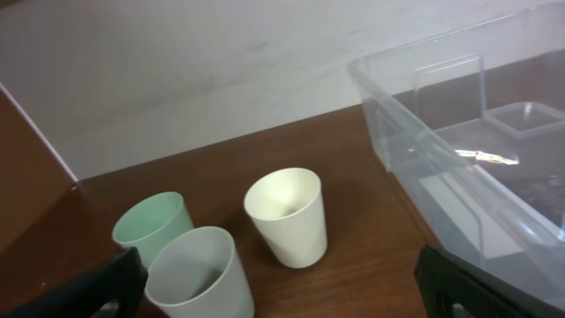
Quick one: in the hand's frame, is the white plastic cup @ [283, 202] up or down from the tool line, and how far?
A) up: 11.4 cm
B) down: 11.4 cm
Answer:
B)
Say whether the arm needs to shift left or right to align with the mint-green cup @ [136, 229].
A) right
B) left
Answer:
B)
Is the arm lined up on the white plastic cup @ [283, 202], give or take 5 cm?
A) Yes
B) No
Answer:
B)
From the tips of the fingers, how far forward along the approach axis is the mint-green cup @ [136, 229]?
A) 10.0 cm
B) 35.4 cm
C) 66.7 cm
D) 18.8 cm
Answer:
D)
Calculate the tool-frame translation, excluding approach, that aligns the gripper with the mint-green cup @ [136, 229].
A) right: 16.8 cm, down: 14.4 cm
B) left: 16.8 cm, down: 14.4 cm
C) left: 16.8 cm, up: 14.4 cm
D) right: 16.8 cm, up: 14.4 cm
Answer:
B)
